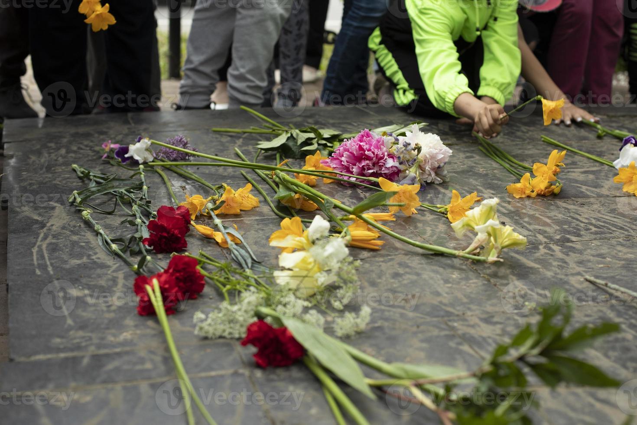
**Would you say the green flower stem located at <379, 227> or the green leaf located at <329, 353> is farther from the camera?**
the green flower stem

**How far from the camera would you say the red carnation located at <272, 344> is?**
roughly 113cm

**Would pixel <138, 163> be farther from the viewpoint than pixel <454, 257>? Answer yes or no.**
yes

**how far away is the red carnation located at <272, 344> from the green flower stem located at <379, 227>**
roughly 28cm

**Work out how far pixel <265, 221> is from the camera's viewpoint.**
roughly 151cm

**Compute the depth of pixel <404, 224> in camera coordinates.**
roughly 152cm

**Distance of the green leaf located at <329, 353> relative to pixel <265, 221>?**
roughly 43cm

